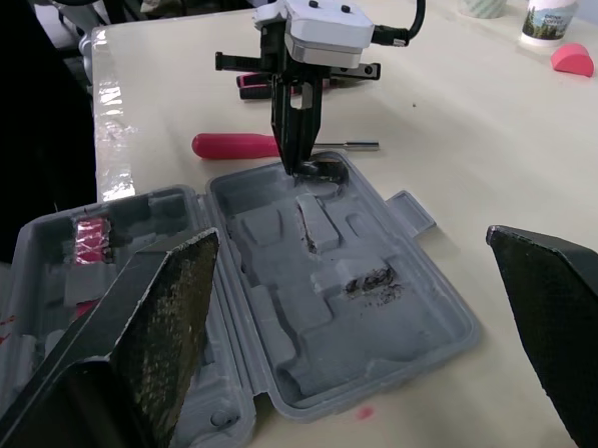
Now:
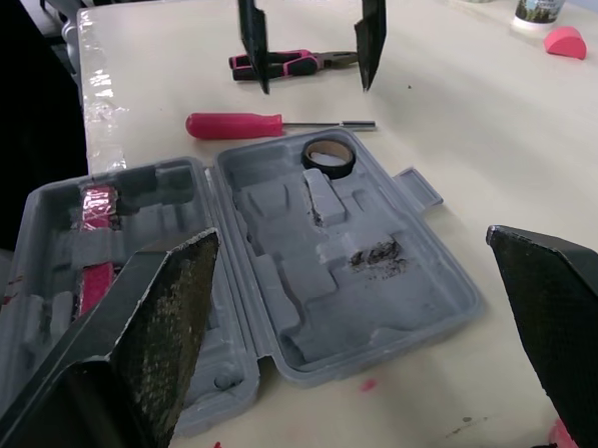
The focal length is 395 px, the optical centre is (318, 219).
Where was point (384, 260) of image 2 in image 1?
[378, 286]
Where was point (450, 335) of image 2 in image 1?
[443, 367]
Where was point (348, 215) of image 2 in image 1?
[342, 241]
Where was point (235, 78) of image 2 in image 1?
[243, 97]
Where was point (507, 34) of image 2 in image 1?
[514, 51]
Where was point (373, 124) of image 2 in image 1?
[376, 144]
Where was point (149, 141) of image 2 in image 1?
[153, 162]
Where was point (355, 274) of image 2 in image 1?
[350, 302]
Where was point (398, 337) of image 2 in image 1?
[389, 369]
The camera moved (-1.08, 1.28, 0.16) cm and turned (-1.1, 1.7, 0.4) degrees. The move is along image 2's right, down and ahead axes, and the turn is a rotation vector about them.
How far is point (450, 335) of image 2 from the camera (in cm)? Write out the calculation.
In image 1: (443, 367)
Lens distortion: small
Corrected for the turn = (443, 367) rotated by (1.1, -1.7, -0.4) degrees = (430, 356)
Parallax in y = 356 - 335 = 21 px
Pixels from centre = 356 - 219 = 137 px
Depth = (focal length * move down - pixels from centre * move ahead) / parallax = (395 * 1.28 - 137 * 0.16) / 21 = (505.6 - 21.92) / 21 = 483.68 / 21 = 23.0 cm
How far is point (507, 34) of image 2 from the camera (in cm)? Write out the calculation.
In image 1: (514, 51)
Lens distortion: small
Corrected for the turn = (514, 51) rotated by (1.1, -1.7, -0.4) degrees = (500, 43)
Parallax in y = 43 - 34 = 9 px, too small to triangulate
Depth ~ 58.3 cm
